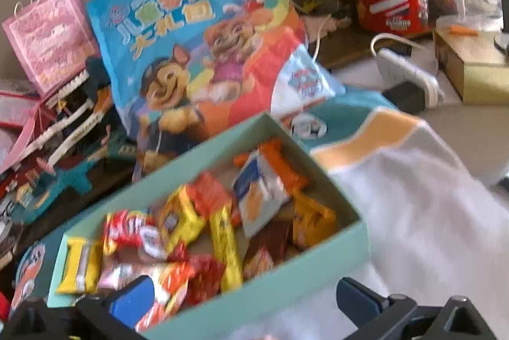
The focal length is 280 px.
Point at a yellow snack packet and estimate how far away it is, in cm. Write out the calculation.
Position in the image: (222, 231)
Edges: (213, 250), (236, 246)
Apparent size = √((236 − 213)² + (250 − 246)²) = 23 px
True size ≈ 2.4 cm
Distance = focal length × true size / apparent size = 280 × 2.4 / 23 = 29.2 cm
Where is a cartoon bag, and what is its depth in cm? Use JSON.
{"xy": [201, 42], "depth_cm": 44.6}
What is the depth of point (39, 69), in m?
0.531
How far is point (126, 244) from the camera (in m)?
0.359
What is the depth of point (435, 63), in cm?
43.7
